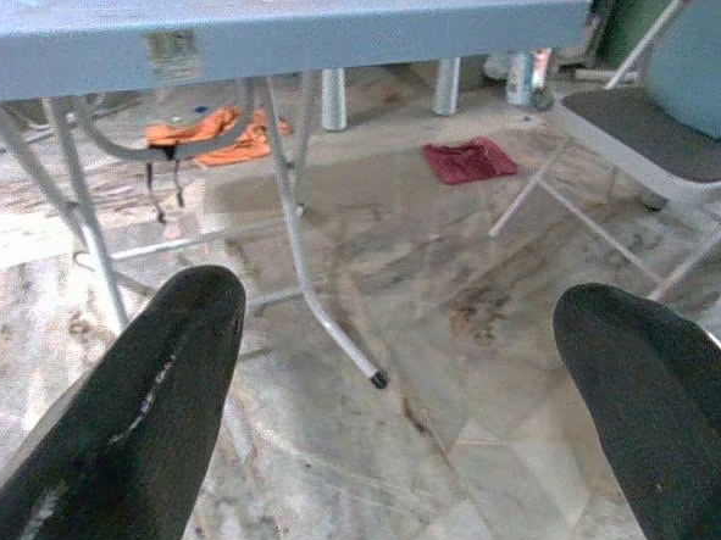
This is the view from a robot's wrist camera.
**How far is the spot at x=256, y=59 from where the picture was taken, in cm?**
Around 37.6 cm.

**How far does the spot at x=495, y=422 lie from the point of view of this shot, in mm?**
Estimated at 944 mm.

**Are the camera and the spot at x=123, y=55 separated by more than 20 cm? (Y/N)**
Y

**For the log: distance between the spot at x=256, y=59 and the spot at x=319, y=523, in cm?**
Around 71.9 cm, point to point.

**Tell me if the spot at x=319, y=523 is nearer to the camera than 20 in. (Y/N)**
N

